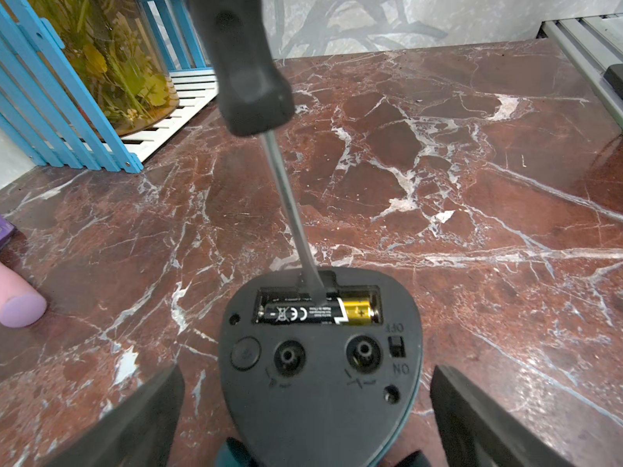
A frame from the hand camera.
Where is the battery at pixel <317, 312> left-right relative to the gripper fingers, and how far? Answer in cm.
0.5cm to the right, roughly.
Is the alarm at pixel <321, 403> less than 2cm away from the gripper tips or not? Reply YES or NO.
YES
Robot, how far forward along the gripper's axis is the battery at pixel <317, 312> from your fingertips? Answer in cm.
It's 2.6cm.
